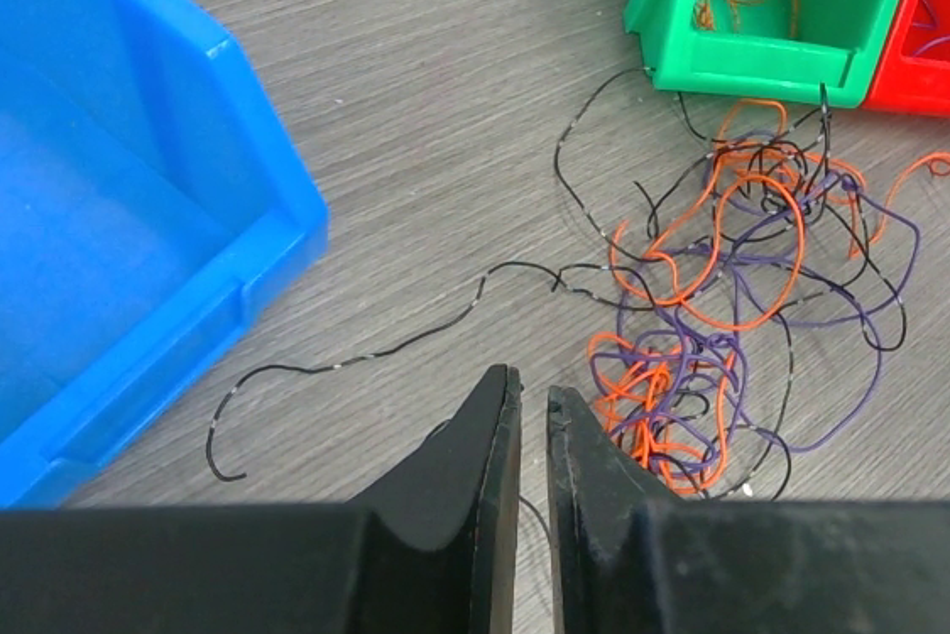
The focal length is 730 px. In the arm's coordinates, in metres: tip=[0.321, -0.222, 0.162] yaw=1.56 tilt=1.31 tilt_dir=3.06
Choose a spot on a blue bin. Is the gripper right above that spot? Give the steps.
Blue bin: at (81, 213)
Spot straight below the gripper: (438, 514)
Error right in the image ≈ -0.147 m
Error up in the image ≈ 0.106 m
Image right, in the arm's axes = (cos(yaw), sin(yaw)) = (cos(1.56), sin(1.56)) = (0.011, 1.000)
Image up, in the arm's axes = (-sin(yaw), cos(yaw)) = (-1.000, 0.011)
Move = error right × image right + error up × image up = -0.147 × (0.011, 1.000) + 0.106 × (-1.000, 0.011) = (-0.108, -0.146) m
New position = tip + move = (0.321, -0.222) + (-0.108, -0.146) = (0.213, -0.368) m
Length of the move = √((-0.108)² + (-0.146)²) = 0.182 m
Lined up (within 0.02 m)? 0.182 ≥ 0.02, so no
